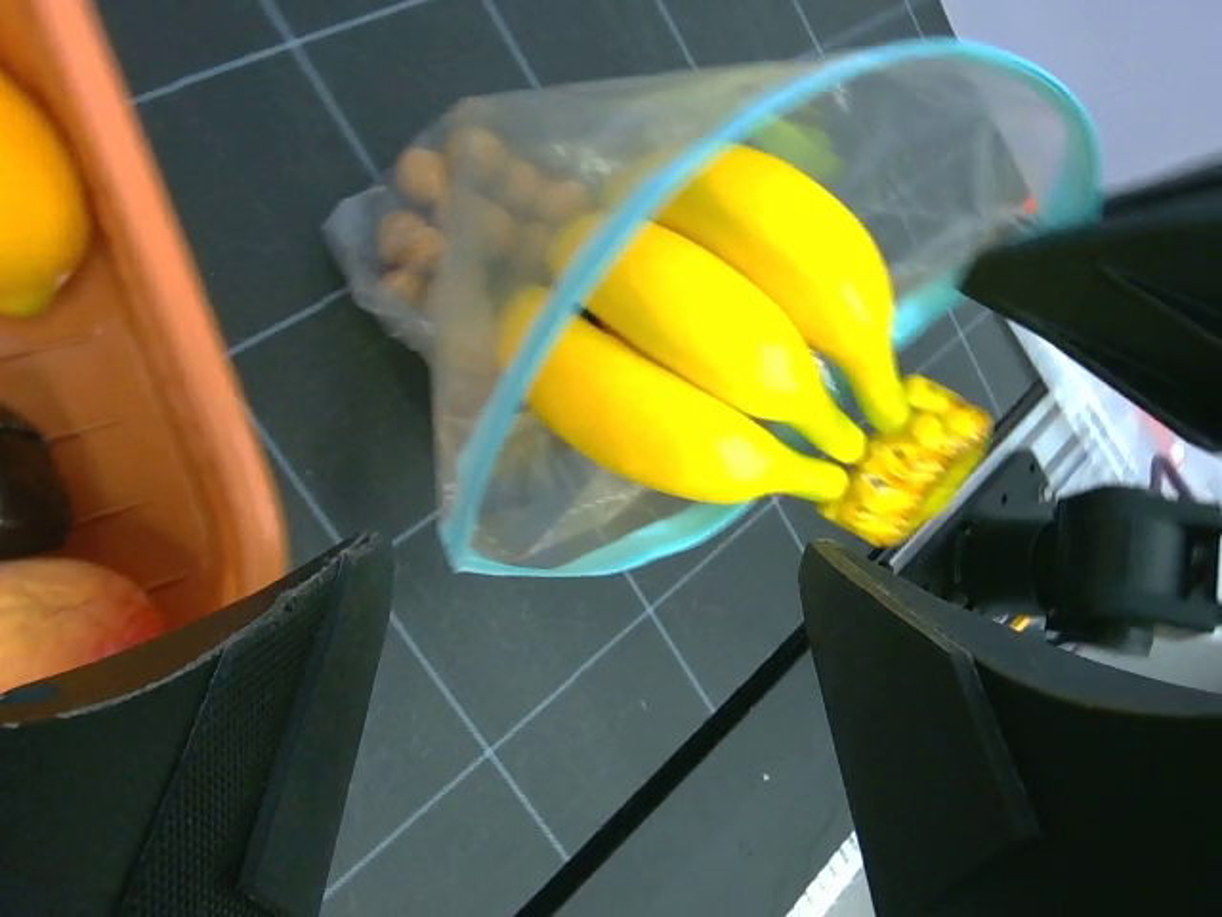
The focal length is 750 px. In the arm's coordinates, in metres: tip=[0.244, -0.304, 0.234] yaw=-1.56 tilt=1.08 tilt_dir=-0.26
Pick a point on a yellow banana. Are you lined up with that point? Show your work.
Yellow banana: at (669, 297)
Where the gripper would land, going straight down: (389, 562)
Gap right in the picture: about 0.038 m
Gap up in the picture: about 0.072 m
Picture right, in the arm's axes = (cos(yaw), sin(yaw)) = (cos(-1.56), sin(-1.56)) = (0.011, -1.000)
Picture up, in the arm's axes = (-sin(yaw), cos(yaw)) = (1.000, 0.011)
Move = gap right * picture right + gap up * picture up = 0.038 * (0.011, -1.000) + 0.072 * (1.000, 0.011) = (0.072, -0.037) m
New position = tip + move = (0.244, -0.304) + (0.072, -0.037) = (0.316, -0.341) m
Length of the move = sqrt(0.072^2 + (-0.037)^2) = 0.081 m
Lined up (within 0.02 m)? 0.081 >= 0.02, so no
